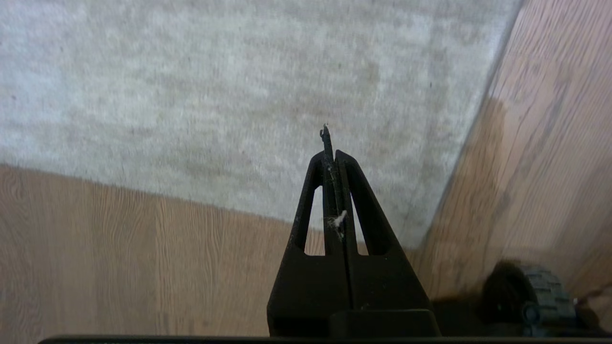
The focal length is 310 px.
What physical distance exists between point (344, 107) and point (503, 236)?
0.364m

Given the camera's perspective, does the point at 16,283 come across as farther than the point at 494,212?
Yes

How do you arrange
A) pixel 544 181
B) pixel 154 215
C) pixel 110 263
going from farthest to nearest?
pixel 110 263 → pixel 154 215 → pixel 544 181

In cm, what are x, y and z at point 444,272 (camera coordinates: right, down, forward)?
(25.9, 17.9, 57.6)

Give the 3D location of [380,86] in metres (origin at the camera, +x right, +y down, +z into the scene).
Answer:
(0.113, -0.135, 0.464)

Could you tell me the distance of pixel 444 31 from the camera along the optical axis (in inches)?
16.96

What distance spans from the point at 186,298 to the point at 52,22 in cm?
54.0

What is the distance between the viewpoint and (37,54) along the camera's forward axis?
49.0 cm

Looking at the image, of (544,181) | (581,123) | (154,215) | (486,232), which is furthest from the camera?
(154,215)

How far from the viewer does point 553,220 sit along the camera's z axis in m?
0.523

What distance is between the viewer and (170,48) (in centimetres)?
46.8

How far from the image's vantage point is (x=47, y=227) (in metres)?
0.643

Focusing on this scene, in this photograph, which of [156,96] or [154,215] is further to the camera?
[154,215]

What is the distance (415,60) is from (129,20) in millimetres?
425

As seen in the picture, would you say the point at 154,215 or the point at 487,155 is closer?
the point at 487,155

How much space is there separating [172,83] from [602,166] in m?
0.690

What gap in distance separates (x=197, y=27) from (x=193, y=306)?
538 mm

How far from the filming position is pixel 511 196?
20.25 inches

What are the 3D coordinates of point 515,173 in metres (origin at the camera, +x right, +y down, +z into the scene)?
(0.342, -0.005, 0.501)

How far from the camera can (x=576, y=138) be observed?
47.4cm

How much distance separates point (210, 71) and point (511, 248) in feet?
1.946

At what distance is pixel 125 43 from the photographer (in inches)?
18.58

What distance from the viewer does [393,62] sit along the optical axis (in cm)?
45.1
